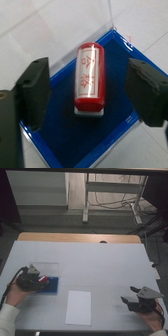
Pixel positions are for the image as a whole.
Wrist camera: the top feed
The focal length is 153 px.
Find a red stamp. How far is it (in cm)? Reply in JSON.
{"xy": [89, 78], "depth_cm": 10.3}
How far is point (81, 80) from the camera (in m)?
0.104
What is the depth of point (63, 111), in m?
0.140
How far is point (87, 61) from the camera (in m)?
0.107
